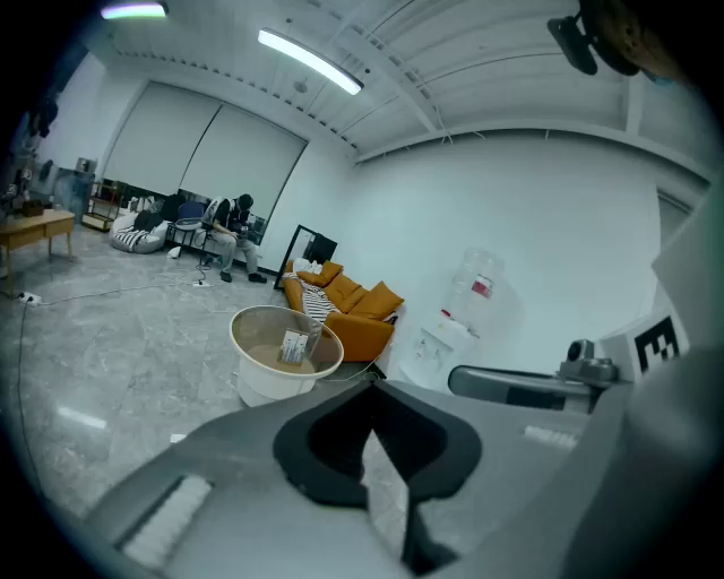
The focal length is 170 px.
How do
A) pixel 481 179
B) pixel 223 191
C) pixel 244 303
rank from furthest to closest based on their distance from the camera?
1. pixel 223 191
2. pixel 244 303
3. pixel 481 179

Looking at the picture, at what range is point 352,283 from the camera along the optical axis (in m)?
1.84

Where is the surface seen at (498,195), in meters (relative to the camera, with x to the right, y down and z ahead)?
(0.984, -0.713, 0.972)

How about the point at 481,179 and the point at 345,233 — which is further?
the point at 345,233

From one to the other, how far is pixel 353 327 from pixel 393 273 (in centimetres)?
69.9

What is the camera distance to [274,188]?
2470 millimetres

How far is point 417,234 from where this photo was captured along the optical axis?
148.5 cm

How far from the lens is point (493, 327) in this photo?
0.87m

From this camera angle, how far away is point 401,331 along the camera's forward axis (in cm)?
139.8

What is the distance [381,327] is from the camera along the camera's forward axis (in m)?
1.35

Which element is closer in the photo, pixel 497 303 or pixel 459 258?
pixel 497 303

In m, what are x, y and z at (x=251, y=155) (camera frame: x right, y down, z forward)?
(-1.842, -2.222, 2.043)

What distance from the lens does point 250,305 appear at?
1.61 m

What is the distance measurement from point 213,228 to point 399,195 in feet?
7.97

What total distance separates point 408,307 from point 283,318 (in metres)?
0.96

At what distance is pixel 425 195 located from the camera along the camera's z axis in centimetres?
150.3

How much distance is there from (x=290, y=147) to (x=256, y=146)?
1.887 feet

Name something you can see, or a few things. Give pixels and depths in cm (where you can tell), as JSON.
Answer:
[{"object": "table", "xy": [34, 227]}, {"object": "orange sofa", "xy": [351, 304], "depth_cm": 163.0}]
